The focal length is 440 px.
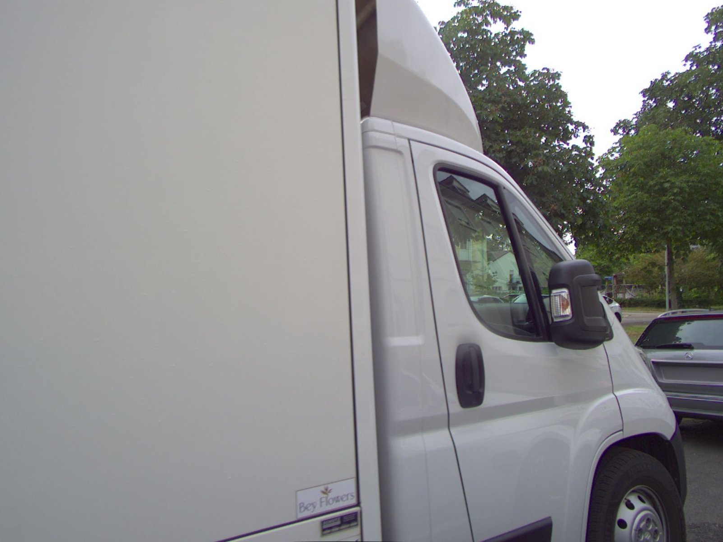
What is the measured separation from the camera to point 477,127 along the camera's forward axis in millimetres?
1999

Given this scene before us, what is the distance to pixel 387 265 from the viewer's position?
158cm

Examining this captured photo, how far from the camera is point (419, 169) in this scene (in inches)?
61.9

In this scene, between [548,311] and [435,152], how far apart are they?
2.62ft

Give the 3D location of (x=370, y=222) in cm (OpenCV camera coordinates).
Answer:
(3, -15, 145)

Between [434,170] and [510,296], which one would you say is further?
[510,296]

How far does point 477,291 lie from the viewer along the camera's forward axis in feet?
5.22

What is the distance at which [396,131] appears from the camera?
159 cm

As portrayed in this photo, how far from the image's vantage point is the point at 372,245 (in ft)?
4.72

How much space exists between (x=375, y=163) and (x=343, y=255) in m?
0.38

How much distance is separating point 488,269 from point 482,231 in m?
0.14

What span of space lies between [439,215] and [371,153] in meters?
0.41

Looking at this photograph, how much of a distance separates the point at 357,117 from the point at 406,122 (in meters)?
0.20

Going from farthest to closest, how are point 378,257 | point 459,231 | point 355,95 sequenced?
1. point 459,231
2. point 355,95
3. point 378,257

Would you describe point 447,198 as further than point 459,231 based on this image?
Yes

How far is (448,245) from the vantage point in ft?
5.59

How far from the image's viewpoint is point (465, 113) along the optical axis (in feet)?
6.68

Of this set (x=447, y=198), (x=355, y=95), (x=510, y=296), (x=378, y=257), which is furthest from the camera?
(x=510, y=296)

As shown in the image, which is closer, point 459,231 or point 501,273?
point 459,231

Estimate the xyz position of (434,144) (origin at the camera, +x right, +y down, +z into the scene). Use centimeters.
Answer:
(29, -49, 180)

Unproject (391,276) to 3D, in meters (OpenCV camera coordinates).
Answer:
(0.09, 0.01, 1.37)

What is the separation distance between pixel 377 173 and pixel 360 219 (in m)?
0.16

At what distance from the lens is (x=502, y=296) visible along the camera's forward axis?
210 centimetres
